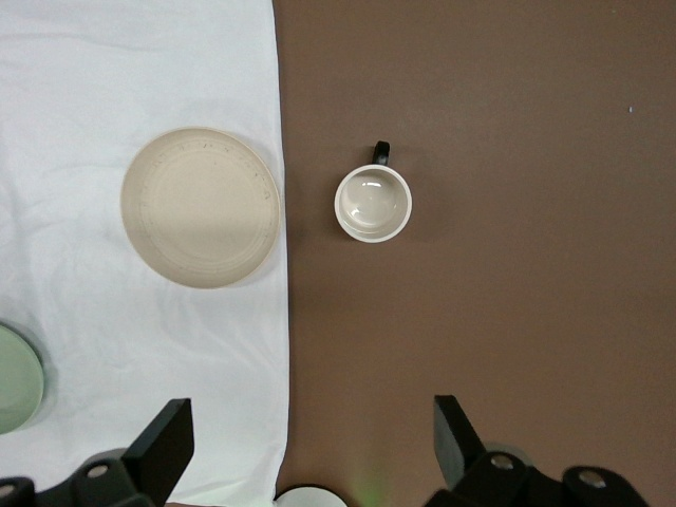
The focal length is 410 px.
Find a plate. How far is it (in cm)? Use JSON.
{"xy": [201, 195], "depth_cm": 58.6}
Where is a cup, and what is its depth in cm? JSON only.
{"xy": [374, 203], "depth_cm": 58.1}
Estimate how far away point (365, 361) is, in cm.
63.9
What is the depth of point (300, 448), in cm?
67.6
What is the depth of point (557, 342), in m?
0.62
